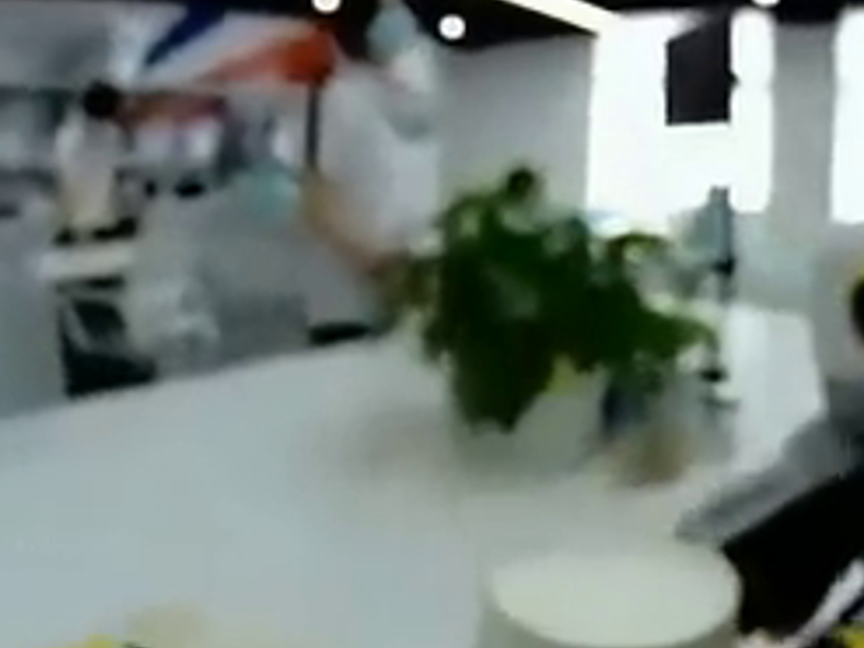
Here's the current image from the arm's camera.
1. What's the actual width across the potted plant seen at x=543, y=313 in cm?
31.1
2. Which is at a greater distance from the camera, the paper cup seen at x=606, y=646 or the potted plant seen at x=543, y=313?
potted plant
